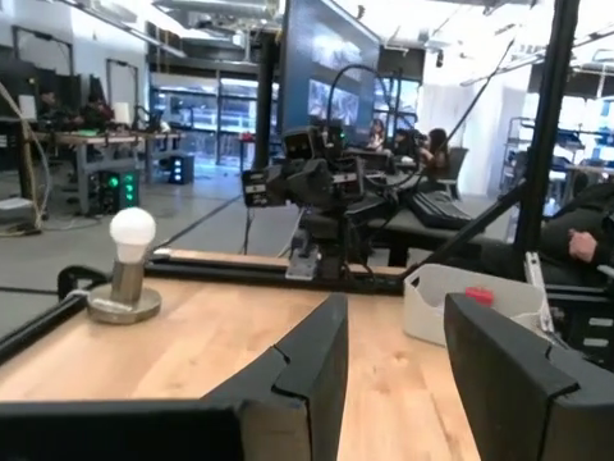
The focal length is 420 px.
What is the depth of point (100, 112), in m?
4.75
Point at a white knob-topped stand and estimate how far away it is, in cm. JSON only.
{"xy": [124, 302], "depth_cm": 58.7}
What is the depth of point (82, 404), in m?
0.04
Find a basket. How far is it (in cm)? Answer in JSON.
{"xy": [436, 279], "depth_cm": 71.6}
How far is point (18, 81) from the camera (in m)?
3.90
